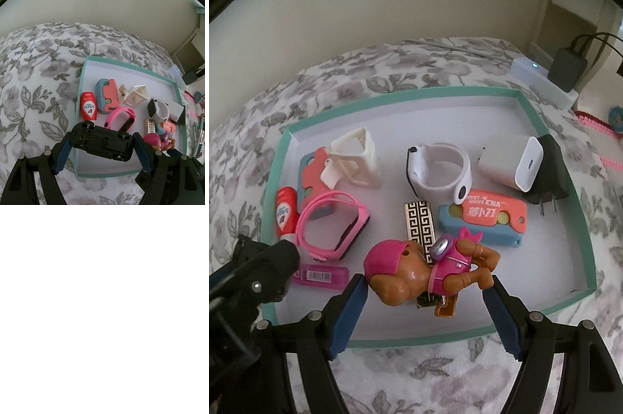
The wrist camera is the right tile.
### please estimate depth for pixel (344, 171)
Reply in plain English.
It's about 16.2cm away.

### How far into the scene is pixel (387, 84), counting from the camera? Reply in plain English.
Its depth is about 24.2cm.

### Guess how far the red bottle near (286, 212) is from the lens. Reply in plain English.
Around 16.0cm.

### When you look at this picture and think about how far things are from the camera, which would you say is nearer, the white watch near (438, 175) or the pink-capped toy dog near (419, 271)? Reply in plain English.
The pink-capped toy dog is closer to the camera.

